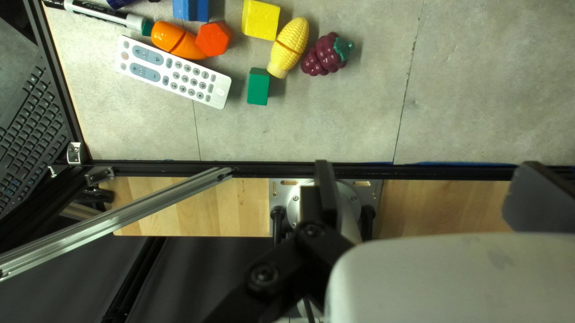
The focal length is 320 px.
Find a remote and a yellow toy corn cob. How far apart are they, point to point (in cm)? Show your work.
Remote: at (148, 64), depth ≈ 41.7 cm
Yellow toy corn cob: at (288, 48), depth ≈ 39.2 cm
Offset in the image plane ≈ 18.3 cm
Depth offset = 41.7 - 39.2 = 2.5 cm
Straight-line distance = √(offset in the image plane² + depth offset²) = √(18.3² + 2.5²) = 18.5 cm
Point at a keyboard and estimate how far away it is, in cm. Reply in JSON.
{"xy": [34, 139], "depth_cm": 60.3}
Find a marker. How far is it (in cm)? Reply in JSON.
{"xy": [124, 19], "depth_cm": 39.6}
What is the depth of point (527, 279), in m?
0.069
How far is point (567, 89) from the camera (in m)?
0.454
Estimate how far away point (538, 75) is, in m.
0.445
